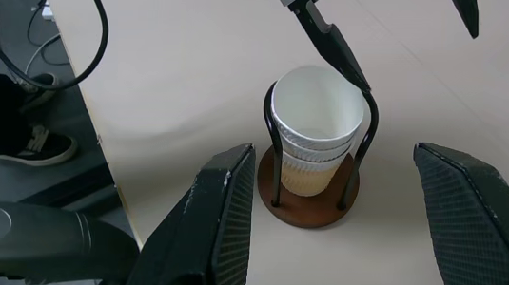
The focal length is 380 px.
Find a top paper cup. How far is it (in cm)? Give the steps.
Location: (316, 106)
Edge pixels: (272, 107), (363, 107)
Span in the image = 363 − 272 = 91 px
True span ≈ 6.9 cm
Depth = focal length × true span / span in the image = 380 × 6.9 / 91 = 28.8 cm
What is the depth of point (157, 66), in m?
0.462
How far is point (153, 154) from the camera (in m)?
0.395
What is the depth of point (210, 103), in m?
0.438
